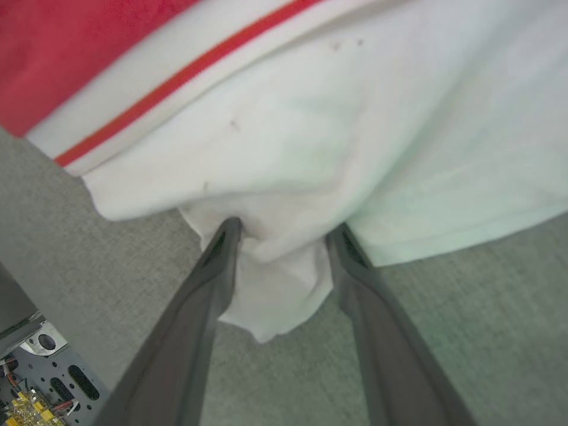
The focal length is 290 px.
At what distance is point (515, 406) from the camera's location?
0.287ft

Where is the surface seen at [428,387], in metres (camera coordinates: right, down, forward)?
(0.029, 0.035, 0.057)

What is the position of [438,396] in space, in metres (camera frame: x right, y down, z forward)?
(0.030, 0.036, 0.055)

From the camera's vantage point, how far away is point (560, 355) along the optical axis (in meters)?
0.081

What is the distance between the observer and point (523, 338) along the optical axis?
82 mm

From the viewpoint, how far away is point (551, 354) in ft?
0.268

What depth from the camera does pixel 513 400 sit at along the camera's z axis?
0.285 ft

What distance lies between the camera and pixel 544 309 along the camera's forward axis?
0.079 meters

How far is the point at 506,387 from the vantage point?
0.086 m

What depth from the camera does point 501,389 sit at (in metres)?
0.086

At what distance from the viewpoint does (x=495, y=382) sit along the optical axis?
86 millimetres
